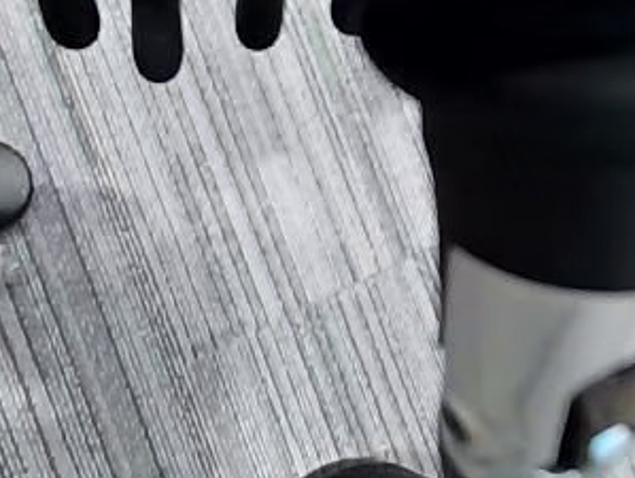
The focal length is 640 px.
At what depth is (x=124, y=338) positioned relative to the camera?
42.4 centimetres

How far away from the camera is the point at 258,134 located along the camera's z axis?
48.0 cm

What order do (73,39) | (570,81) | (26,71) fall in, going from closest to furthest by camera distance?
(570,81)
(73,39)
(26,71)

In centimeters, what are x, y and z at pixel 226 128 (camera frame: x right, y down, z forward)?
(-6.7, -8.3, 46.8)

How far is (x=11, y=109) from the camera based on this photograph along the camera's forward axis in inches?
15.49

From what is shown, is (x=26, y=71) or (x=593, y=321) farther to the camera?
(x=26, y=71)

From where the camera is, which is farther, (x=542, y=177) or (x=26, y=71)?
(x=26, y=71)

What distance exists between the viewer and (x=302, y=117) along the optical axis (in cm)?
50.0

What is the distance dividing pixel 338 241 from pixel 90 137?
8.08 inches

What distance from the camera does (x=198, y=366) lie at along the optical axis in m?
0.447

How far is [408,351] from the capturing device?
1.735ft

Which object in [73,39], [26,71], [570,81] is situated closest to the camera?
[570,81]

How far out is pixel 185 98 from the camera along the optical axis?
0.453 meters

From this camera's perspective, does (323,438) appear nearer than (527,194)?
No

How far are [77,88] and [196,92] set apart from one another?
87 mm

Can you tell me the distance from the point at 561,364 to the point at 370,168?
47.1 cm

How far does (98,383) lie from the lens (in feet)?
1.360

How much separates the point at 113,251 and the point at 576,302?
0.399 meters

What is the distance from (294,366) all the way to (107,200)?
0.182 m

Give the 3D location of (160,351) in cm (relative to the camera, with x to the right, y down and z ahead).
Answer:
(-10.7, 7.7, 43.5)

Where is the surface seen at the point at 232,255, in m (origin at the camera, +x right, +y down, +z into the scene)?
(-0.061, 0.012, 0.465)

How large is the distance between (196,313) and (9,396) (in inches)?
5.20

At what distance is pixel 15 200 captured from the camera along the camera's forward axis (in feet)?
1.201
